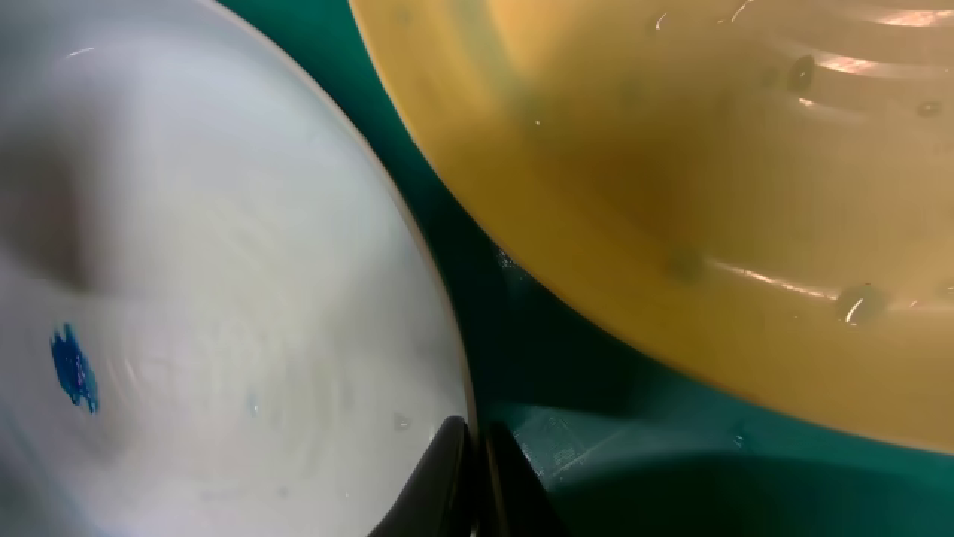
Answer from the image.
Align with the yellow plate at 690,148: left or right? right
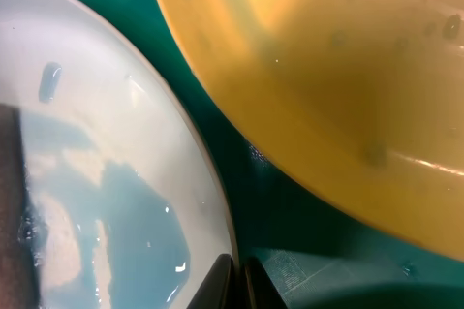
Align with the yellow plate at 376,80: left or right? right
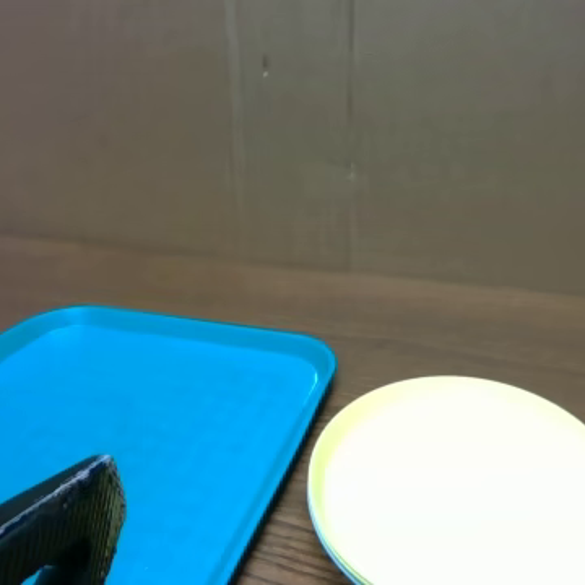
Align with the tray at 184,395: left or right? left
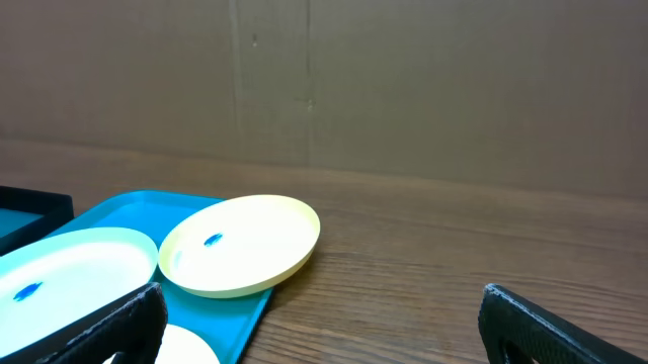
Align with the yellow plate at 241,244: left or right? left
